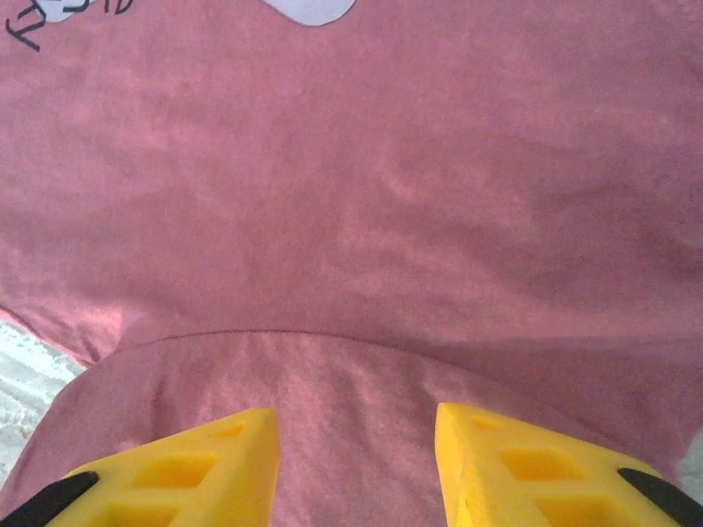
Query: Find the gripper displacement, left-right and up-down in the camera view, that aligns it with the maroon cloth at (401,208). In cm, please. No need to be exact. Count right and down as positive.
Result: [1, -3]
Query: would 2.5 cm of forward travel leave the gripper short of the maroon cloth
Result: Yes.
